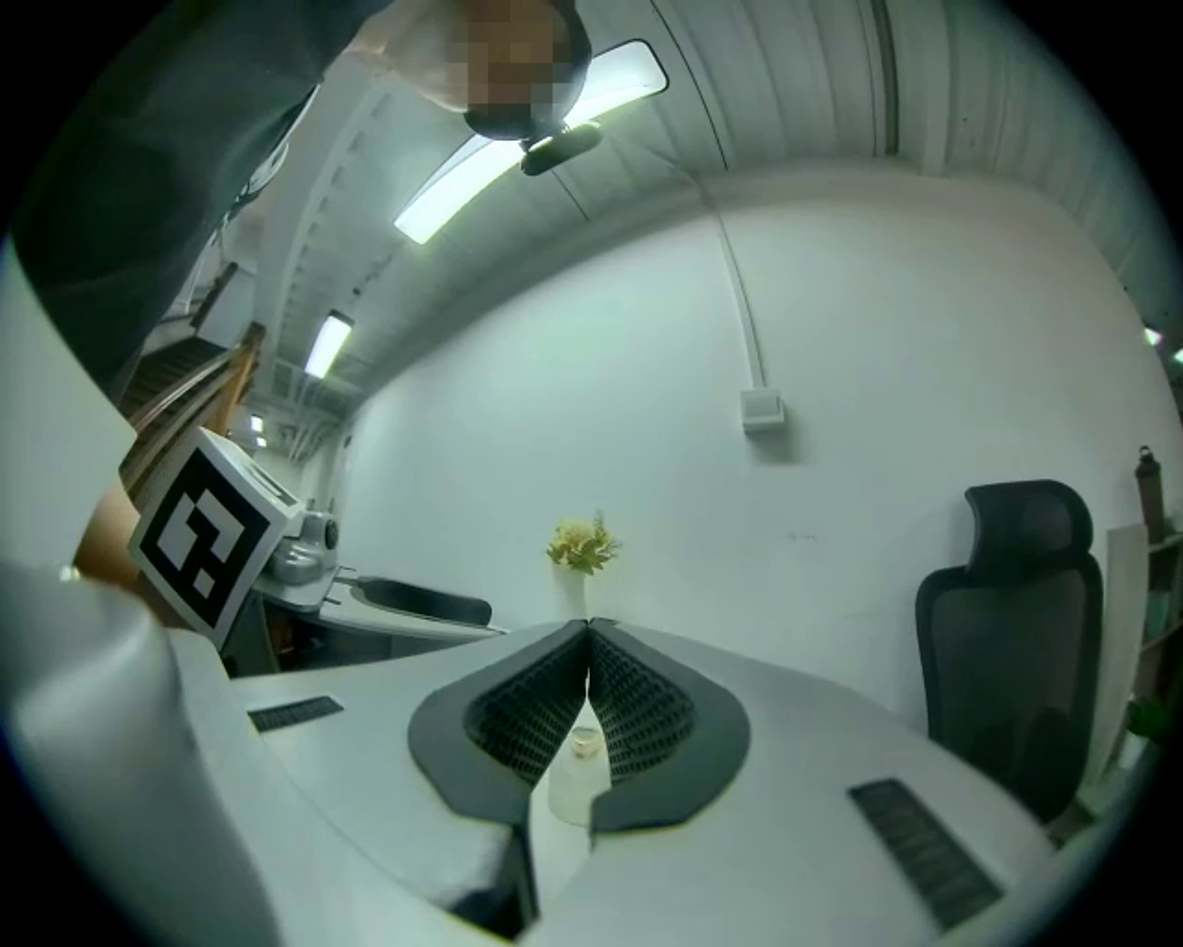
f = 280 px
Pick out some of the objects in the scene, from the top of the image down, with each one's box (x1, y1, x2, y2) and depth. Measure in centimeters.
yellow flower bouquet: [547, 512, 621, 575], 51.6 cm
green potted plant: [547, 512, 621, 618], 50.7 cm
white vase: [586, 562, 625, 621], 64.0 cm
white vase: [553, 564, 588, 620], 52.2 cm

